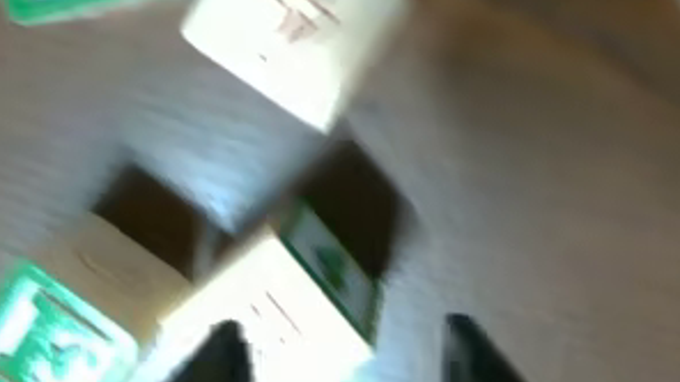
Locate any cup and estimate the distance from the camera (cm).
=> I can't find the cup in this picture.
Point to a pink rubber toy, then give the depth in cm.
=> This image doesn't seem to have a pink rubber toy in it.
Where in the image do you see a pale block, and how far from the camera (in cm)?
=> (290, 302), 14 cm
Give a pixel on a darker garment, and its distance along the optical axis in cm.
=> I can't see the darker garment here.
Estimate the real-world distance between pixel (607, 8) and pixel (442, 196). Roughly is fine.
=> 5 cm
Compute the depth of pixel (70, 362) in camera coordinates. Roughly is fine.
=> 15 cm
